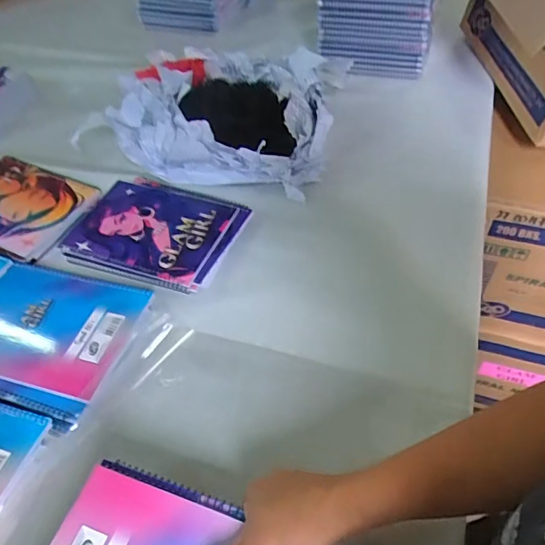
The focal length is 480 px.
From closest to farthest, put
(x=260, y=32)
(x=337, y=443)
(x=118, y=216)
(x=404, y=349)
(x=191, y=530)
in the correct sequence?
(x=191, y=530) < (x=337, y=443) < (x=404, y=349) < (x=118, y=216) < (x=260, y=32)

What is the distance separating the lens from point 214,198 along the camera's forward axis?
27.06 inches

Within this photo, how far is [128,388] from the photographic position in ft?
1.646

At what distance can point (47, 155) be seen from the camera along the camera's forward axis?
0.802 m

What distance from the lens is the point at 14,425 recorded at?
1.543 feet

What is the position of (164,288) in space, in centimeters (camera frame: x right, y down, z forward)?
(-13.4, 1.9, 59.5)

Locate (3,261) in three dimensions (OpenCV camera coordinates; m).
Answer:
(-0.346, -0.015, 0.617)

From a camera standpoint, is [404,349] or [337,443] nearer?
[337,443]

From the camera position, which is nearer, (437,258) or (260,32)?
(437,258)

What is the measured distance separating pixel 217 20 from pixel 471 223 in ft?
2.359

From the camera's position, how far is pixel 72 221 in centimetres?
67.0

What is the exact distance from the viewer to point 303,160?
0.712m

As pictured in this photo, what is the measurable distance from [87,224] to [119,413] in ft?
0.942

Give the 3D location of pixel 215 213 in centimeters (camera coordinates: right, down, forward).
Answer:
(-7.8, -8.1, 65.4)

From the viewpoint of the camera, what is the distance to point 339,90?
0.831 meters

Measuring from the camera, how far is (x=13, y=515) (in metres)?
0.420

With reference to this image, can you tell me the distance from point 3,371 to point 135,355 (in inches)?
5.38

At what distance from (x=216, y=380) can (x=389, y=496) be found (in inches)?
9.49

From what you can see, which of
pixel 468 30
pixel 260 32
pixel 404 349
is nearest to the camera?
pixel 404 349

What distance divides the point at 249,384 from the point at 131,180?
1.302 ft

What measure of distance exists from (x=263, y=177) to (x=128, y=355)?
0.318 m

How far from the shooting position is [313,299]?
1.868 feet

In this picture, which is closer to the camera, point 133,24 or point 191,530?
point 191,530
